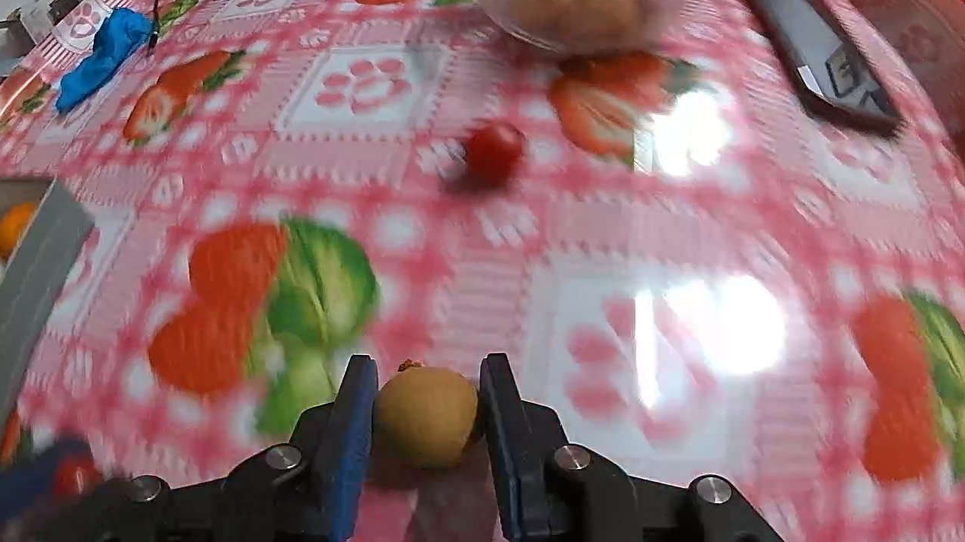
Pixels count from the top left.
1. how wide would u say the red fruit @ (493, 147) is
My estimate is 19 millimeters.
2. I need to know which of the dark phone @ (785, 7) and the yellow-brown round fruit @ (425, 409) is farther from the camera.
The dark phone sits farther back.
